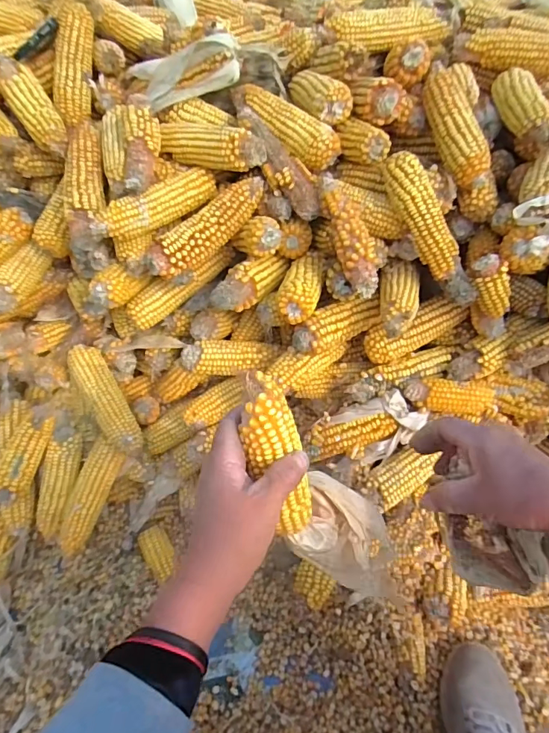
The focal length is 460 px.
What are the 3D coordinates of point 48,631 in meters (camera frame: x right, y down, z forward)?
(-0.293, 0.344, 0.601)

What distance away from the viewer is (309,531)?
0.398 meters

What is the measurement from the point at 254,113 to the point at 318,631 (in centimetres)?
70.9

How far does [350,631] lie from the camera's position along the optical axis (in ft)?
2.107

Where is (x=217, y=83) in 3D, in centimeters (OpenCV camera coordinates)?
(-7.3, -36.2, 59.2)

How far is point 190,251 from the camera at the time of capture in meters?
0.550

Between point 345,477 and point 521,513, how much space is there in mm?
302

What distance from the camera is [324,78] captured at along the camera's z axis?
57.7 centimetres

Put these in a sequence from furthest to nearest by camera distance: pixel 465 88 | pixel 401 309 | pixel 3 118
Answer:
pixel 3 118 > pixel 465 88 > pixel 401 309

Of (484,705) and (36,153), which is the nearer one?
(484,705)

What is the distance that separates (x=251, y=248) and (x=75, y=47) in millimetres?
391

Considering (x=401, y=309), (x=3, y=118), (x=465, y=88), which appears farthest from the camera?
(x=3, y=118)

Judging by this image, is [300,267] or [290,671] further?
[290,671]

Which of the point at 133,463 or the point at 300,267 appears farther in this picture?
the point at 133,463

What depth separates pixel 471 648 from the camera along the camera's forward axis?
0.608 m

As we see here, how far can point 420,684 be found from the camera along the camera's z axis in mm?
607

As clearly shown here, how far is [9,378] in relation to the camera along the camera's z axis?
714 millimetres

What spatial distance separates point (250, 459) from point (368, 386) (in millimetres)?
303

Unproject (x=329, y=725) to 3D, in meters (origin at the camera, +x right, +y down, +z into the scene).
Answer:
(0.070, 0.458, 0.591)

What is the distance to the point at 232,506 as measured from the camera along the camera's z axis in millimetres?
311

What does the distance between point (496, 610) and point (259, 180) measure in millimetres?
685

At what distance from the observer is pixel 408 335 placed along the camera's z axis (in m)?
0.599

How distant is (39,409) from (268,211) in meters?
0.436
